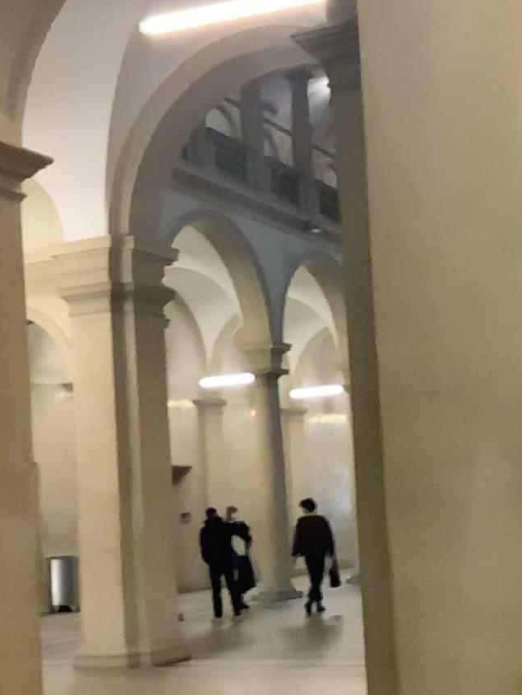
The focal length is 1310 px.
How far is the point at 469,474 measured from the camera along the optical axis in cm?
391

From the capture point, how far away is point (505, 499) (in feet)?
12.5

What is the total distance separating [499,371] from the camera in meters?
3.87

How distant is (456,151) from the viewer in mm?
4013

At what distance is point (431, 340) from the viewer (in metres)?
4.01

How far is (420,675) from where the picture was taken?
3.91m
